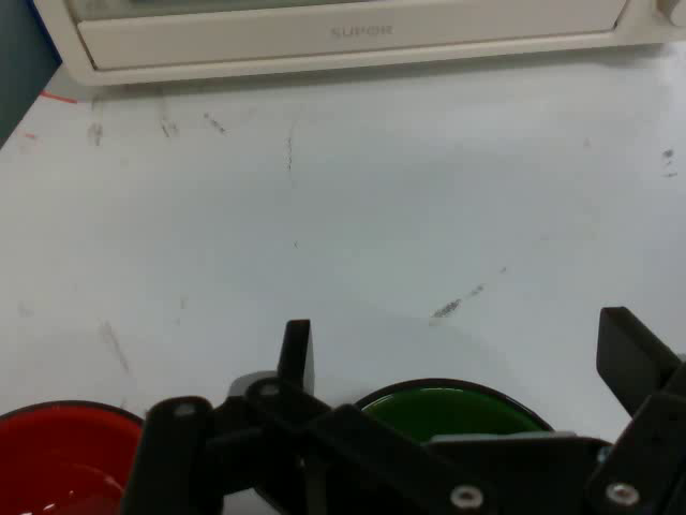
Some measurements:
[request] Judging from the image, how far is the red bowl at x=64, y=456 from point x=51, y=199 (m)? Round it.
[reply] 0.21 meters.
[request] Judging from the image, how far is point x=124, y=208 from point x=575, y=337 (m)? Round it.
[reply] 0.33 meters.
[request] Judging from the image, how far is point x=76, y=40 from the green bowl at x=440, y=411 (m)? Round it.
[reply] 0.36 meters.
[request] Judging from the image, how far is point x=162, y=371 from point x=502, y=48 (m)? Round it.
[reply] 0.36 meters.
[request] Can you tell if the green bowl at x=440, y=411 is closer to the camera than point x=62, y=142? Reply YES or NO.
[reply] YES.
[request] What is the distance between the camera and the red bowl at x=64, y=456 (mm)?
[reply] 356 millimeters.
